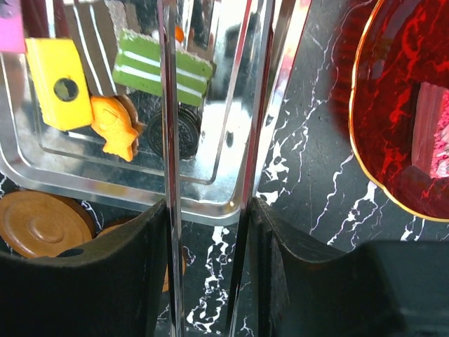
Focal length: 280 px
If I rotate the picture 270 degrees clockwise, is the gripper below or above the orange fish? above
If the image is turned a quarter turn clockwise, does the orange fish end up lower or higher than the pink sweet? higher
After flipping this image so left swaps with right, is the pink sweet on the right or left? left
If the red three-tier stand at (400, 119) were dragged vertically to the bottom of the photo, would the bottom-right quarter contain it? yes
